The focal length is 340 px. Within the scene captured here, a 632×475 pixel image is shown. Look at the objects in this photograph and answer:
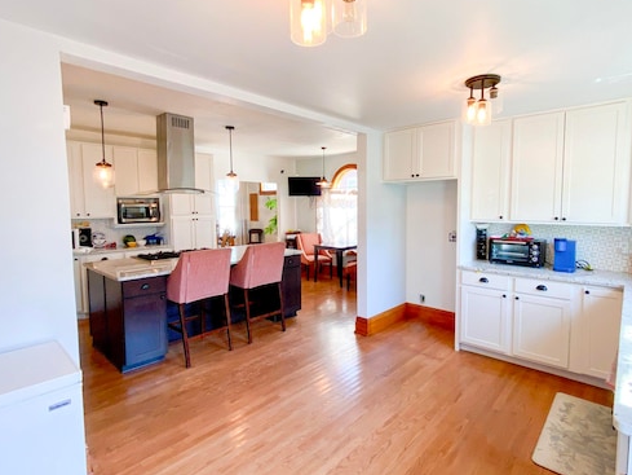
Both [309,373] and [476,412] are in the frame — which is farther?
[309,373]

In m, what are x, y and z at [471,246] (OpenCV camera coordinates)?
(1.68, 0.09, 3.52)

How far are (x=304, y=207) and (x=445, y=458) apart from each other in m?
6.16

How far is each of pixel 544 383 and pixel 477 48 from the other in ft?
8.87

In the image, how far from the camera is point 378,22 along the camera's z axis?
5.06ft

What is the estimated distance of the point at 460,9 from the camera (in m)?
1.42

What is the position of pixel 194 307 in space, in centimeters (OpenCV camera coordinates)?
(-132, 76, 390)

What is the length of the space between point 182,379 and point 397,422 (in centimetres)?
185

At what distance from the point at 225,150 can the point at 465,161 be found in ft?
14.6

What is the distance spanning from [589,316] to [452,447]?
5.21ft

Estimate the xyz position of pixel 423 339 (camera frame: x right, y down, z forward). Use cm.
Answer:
(122, 114, 373)

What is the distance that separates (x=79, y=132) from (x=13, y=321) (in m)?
3.82

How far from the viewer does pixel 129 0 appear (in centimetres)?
149

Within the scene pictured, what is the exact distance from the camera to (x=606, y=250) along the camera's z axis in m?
2.92

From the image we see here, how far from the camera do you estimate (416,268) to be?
434cm

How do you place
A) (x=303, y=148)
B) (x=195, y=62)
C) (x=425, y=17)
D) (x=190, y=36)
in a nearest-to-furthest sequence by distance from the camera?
(x=425, y=17) < (x=190, y=36) < (x=195, y=62) < (x=303, y=148)

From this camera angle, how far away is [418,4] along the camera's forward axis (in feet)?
4.57

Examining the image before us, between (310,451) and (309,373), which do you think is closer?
(310,451)

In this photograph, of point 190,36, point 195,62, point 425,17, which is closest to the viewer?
point 425,17

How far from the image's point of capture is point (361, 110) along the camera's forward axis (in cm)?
307

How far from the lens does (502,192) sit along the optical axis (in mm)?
3195

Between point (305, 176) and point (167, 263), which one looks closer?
point (167, 263)

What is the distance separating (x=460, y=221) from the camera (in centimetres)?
330
